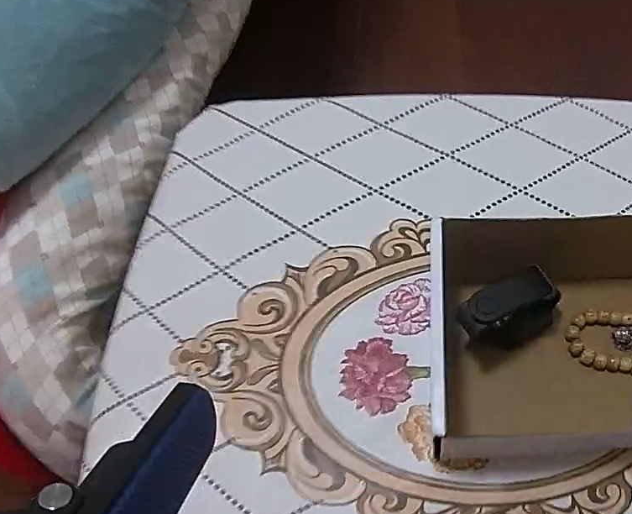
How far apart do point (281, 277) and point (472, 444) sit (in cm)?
17.2

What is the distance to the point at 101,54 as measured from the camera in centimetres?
40.0

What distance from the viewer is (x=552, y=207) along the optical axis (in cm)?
33.0

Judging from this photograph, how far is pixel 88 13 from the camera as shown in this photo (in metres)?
0.384

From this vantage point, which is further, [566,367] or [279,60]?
[279,60]

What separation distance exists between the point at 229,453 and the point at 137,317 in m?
0.119

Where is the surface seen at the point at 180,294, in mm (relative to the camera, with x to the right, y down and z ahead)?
(-96, 26, 351)

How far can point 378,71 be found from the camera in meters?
1.073

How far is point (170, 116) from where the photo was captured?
47.8cm

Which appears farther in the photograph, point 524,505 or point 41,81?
point 41,81

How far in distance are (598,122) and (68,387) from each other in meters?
0.461

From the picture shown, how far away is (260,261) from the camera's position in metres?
0.353

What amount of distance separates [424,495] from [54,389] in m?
0.266

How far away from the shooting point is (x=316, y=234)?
354 mm

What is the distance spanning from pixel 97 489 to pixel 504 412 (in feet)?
0.793

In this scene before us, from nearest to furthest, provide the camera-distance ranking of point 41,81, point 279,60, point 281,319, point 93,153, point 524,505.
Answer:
point 524,505 < point 281,319 < point 41,81 < point 93,153 < point 279,60

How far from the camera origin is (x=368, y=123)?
0.400 m

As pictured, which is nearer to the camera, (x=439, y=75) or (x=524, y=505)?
(x=524, y=505)

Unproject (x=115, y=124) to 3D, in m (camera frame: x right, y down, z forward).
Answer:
(-0.190, -0.117, 0.442)

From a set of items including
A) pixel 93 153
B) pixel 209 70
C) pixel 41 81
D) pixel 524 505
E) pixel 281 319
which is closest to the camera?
pixel 524 505

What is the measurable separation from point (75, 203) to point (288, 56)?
34.67 inches

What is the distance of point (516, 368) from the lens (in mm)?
277

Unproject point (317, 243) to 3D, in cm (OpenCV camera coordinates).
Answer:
(0.1, -0.9, 35.1)
